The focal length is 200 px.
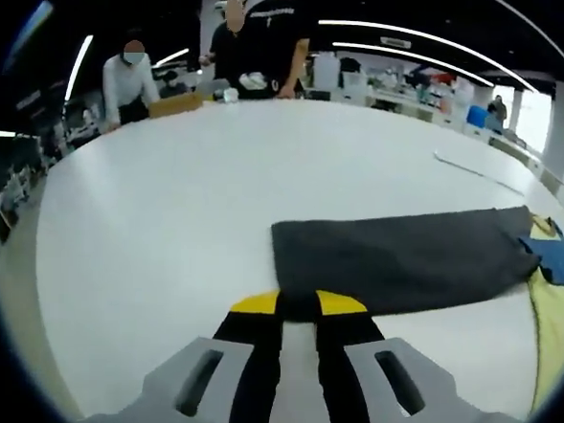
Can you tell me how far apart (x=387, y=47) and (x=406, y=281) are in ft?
20.87

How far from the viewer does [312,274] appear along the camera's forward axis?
0.14 metres

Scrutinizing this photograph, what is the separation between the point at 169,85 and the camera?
1.89 meters

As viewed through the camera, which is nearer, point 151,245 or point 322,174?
point 151,245

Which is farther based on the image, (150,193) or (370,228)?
(150,193)

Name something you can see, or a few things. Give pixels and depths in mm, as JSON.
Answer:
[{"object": "grey sleeve", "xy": [403, 259], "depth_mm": 143}, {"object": "white table", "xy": [173, 202], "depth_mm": 227}]

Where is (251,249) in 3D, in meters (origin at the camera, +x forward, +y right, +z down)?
(0.167, -0.026, 0.031)

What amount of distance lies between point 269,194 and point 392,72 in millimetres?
6118

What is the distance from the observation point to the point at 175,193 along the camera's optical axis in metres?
0.24

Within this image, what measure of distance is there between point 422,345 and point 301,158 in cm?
29.5

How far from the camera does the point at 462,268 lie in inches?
4.91

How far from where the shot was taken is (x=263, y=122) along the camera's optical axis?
535 mm

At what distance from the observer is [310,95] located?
2280 mm

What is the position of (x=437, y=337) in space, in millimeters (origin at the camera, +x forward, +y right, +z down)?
(88, 104, 88)

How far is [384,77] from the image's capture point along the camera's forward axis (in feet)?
13.09

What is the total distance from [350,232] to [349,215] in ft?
0.09

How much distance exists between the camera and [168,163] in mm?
334
